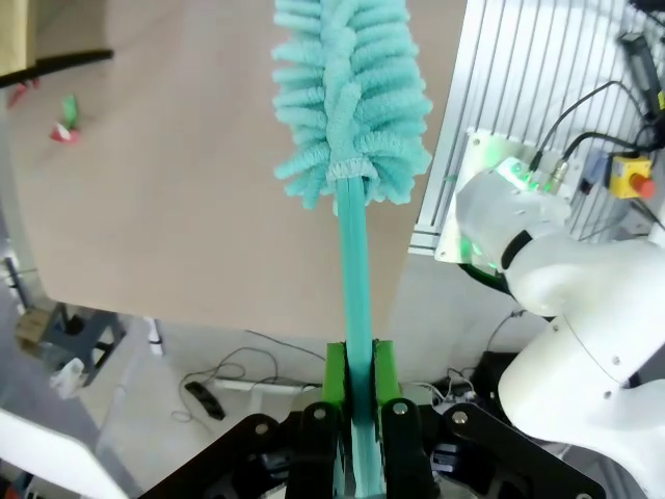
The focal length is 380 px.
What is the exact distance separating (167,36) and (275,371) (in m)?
1.781

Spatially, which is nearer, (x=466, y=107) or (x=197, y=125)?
(x=197, y=125)

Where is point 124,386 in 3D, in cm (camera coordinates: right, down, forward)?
(-91.4, 55.9, 137.7)

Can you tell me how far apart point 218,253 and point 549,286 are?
1.378ft

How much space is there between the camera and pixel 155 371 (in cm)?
193.2

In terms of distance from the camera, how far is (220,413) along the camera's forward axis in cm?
207.7

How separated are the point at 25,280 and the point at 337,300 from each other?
6.747 ft

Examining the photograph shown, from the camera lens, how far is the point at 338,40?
0.379 ft

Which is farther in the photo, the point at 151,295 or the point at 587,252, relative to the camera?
the point at 151,295

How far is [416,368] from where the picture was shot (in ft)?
6.243

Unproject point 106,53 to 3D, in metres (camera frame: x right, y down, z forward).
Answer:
(-0.272, -0.239, 0.340)

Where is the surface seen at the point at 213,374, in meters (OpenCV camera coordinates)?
(-0.678, 0.652, 1.929)

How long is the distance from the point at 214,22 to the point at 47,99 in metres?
0.253

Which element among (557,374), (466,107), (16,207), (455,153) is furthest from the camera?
(16,207)

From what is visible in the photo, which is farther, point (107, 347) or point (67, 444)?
point (107, 347)

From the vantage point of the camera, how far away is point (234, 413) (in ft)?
6.905

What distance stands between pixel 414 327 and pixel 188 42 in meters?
1.601

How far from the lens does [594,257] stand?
0.333 metres

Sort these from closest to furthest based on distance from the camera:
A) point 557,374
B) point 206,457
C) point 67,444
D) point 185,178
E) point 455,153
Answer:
point 206,457 < point 557,374 < point 185,178 < point 455,153 < point 67,444

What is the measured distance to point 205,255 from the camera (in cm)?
49.5

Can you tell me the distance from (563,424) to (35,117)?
2.419 ft

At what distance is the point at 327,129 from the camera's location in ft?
0.402

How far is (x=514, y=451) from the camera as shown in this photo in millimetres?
81
